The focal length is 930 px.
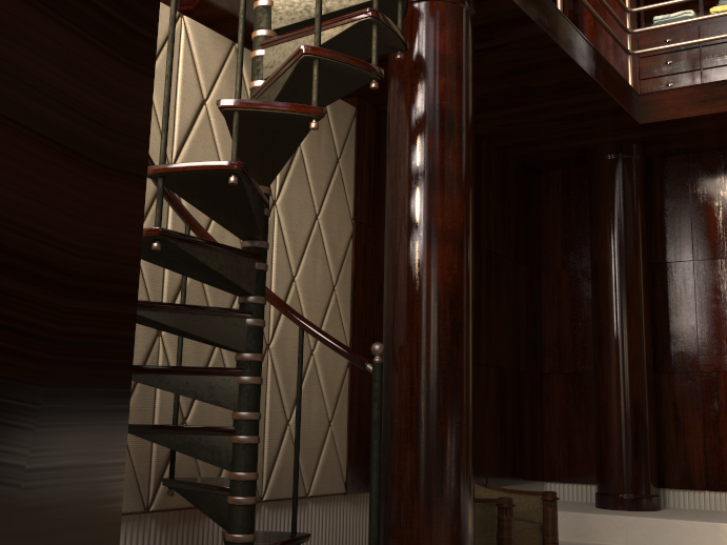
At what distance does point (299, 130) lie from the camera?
2.54 meters

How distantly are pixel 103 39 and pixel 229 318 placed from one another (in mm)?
1358

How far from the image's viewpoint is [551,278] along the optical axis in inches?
218

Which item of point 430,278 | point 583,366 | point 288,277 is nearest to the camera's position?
point 430,278

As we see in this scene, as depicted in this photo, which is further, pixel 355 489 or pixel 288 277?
pixel 355 489

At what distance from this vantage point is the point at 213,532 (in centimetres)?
342

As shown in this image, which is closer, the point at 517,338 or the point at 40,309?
the point at 40,309

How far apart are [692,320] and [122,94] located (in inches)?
167

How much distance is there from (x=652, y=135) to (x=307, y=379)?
2328 millimetres

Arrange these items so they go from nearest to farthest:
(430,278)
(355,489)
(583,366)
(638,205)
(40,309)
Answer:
(40,309) < (430,278) < (355,489) < (638,205) < (583,366)

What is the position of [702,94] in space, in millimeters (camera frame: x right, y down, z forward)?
(1678, -883, 4571)

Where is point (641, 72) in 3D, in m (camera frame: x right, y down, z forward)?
(1.68, -1.21, 5.59)

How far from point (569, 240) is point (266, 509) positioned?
2.68 m

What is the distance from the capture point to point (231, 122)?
2490 mm

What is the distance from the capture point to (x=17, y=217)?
1291 mm

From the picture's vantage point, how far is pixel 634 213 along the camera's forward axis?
197 inches

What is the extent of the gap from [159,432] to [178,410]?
250 millimetres

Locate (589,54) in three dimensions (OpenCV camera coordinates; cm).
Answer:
(101, -97, 411)

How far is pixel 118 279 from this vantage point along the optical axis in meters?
1.44

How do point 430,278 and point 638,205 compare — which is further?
point 638,205

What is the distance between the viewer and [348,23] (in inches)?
105

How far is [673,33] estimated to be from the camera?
551cm

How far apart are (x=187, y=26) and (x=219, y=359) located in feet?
4.06
